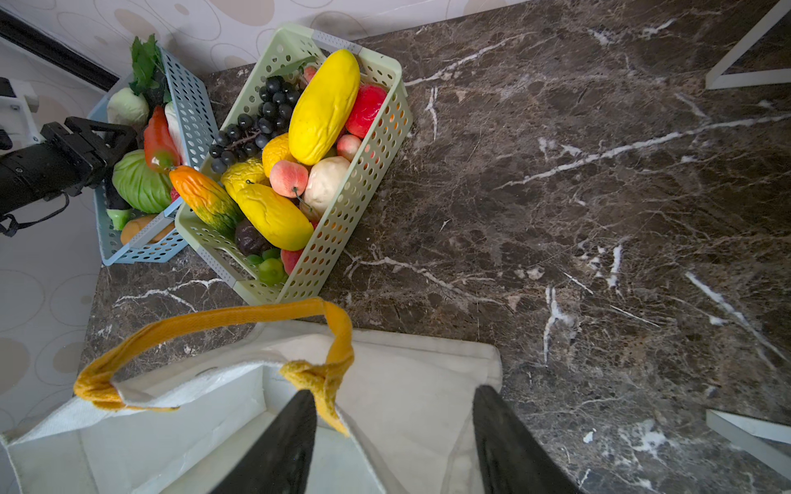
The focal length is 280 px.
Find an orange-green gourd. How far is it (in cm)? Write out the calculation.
Location: (205, 199)
Opposite edges: (194, 211), (220, 186)
Span in pixels = √((220 - 194)² + (211 - 186)²) = 36 px
Actual span ≈ 4.3 cm
Distance = focal length × actual span / span in pixels = 280 × 4.3 / 36 = 33.4 cm
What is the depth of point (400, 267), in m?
0.344
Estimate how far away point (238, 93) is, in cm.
49.8
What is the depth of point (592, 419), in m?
0.258
